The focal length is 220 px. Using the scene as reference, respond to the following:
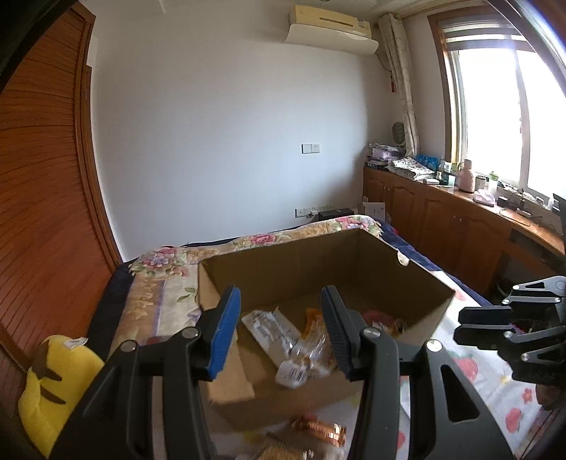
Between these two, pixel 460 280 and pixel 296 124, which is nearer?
pixel 460 280

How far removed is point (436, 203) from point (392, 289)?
1.350 metres

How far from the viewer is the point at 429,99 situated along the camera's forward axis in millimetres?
1314

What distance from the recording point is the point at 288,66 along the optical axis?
57.47 inches

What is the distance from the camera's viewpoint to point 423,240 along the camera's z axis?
1453 mm

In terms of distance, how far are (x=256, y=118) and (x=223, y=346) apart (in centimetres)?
183.3

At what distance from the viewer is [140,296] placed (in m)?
0.696

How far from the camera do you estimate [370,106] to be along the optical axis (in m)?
1.774

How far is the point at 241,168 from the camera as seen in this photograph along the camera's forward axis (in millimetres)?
1751

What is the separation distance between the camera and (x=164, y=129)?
1.425 meters

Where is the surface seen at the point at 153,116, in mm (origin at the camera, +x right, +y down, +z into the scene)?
(-1032, -959, 1345)

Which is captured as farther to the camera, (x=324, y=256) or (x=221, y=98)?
(x=221, y=98)

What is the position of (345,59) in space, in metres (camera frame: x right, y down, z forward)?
(0.614, -1.682, 1.514)

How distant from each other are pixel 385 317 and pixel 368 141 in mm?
2075

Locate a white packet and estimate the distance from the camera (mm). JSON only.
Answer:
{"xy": [267, 324], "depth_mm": 330}

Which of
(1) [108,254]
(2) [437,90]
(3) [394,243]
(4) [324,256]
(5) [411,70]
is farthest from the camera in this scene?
(5) [411,70]

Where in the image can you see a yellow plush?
(49,381)

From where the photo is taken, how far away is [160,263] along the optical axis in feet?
3.097

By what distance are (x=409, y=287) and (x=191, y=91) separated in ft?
6.120

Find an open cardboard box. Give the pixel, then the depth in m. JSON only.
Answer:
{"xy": [353, 262], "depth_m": 0.423}
